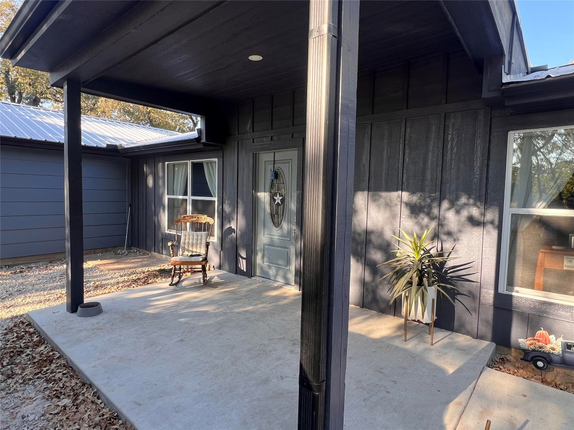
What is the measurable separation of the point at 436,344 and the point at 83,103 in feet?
57.6

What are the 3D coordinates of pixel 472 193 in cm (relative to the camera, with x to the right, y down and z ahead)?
(172, -20, 311)

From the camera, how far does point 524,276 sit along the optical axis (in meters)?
2.95

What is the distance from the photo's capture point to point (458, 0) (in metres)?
2.03

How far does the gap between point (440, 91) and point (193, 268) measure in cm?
413

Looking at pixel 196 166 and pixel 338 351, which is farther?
pixel 196 166

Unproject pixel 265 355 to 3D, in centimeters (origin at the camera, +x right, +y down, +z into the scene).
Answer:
(-17, 115, 276)

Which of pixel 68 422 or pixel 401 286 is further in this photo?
pixel 401 286

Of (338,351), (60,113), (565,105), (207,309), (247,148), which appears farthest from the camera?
(60,113)

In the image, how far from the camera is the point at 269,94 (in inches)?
188

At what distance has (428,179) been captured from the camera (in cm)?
337

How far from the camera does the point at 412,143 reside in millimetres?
3455

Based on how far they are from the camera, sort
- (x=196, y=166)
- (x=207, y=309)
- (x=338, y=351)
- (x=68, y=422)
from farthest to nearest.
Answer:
(x=196, y=166), (x=207, y=309), (x=68, y=422), (x=338, y=351)

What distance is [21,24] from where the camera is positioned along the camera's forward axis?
9.09 feet

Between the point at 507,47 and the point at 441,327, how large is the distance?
8.43 ft

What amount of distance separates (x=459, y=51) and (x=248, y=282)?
12.5ft

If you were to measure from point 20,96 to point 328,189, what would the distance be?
1956 centimetres

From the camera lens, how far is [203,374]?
2.46 m

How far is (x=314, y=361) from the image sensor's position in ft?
4.33

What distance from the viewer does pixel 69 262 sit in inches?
143

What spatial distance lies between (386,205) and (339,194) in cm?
253

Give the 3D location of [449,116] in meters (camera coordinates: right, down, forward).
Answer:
(1.56, -0.94, 3.22)

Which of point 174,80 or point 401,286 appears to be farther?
point 174,80
